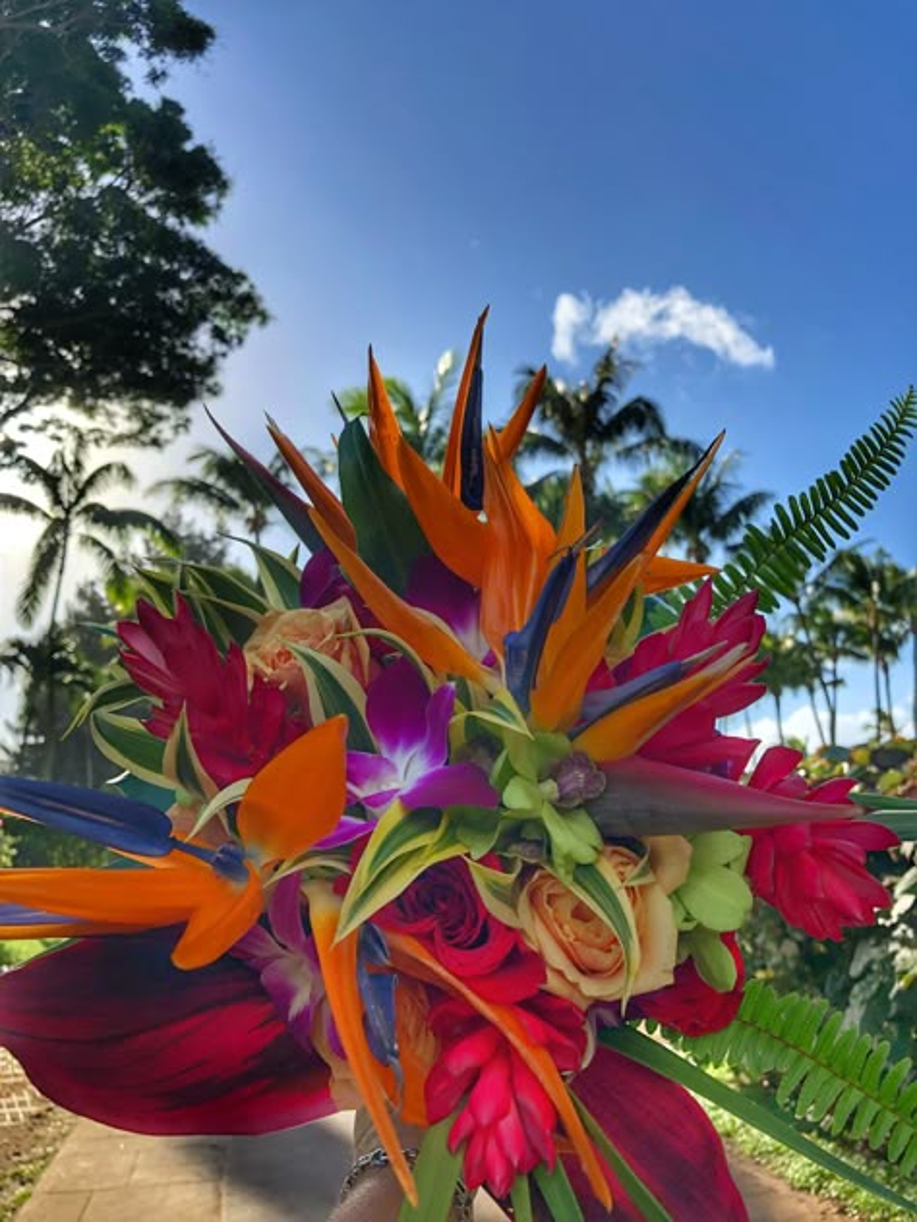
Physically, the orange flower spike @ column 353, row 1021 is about 137 millimetres in length.
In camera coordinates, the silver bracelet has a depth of 707 millimetres.
